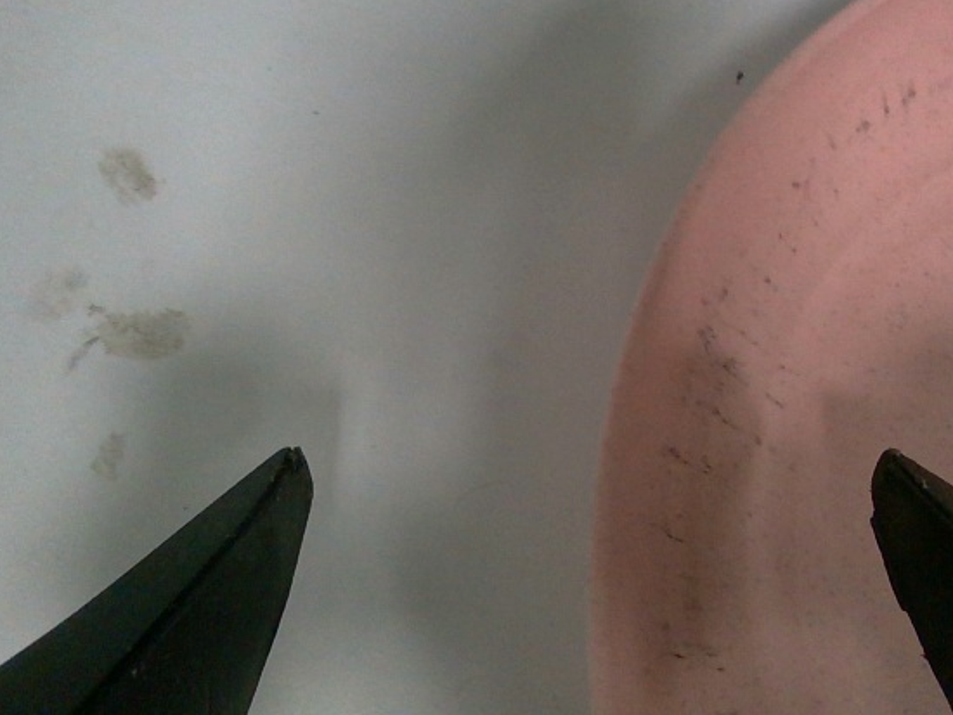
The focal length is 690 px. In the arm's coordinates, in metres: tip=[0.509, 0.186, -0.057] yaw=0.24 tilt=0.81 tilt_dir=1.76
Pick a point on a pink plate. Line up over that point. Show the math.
Pink plate: pixel (855, 298)
Going straight down, the gripper lands at: (558, 463)
Offset right in the image ≈ 0.051 m
Offset up in the image ≈ 0.029 m
Image right, in the arm's axes = (cos(yaw), sin(yaw)) = (cos(0.24), sin(0.24)) = (0.971, 0.238)
Image up, in the arm's axes = (-sin(yaw), cos(yaw)) = (-0.238, 0.971)
Move = offset right × image right + offset up × image up = 0.051 × (0.971, 0.238) + 0.029 × (-0.238, 0.971) = (0.043, 0.040) m
Goal = tip + move = (0.509, 0.186) + (0.043, 0.040) = (0.552, 0.226) m
Length of the move = √(0.043² + 0.040²) = 0.059 m
Lined up already (within 0.02 m)? 0.059 ≥ 0.02, so no
